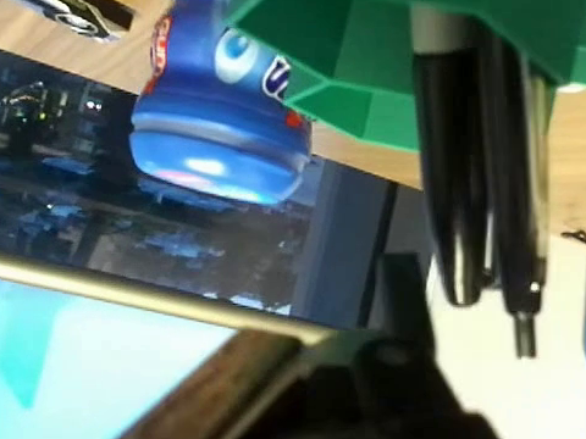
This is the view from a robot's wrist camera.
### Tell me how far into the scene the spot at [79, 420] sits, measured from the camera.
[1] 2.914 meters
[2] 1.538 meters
2

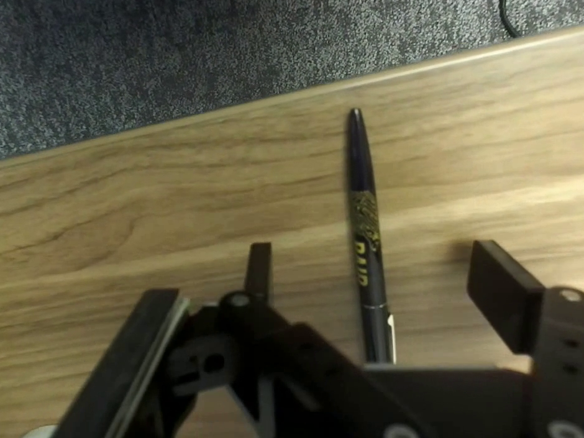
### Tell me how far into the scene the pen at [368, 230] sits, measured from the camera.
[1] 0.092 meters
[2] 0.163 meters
2

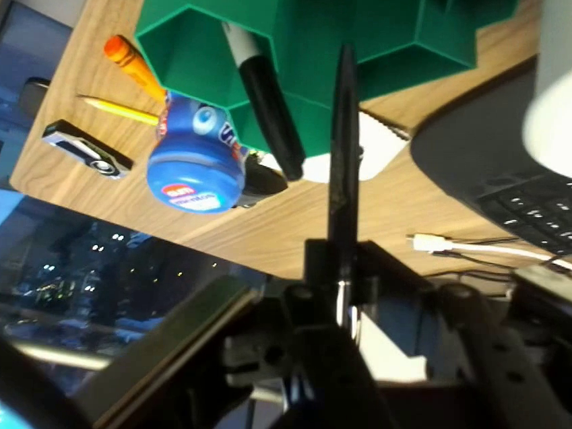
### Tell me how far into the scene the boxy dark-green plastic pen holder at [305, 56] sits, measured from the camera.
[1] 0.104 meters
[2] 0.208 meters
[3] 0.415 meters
2

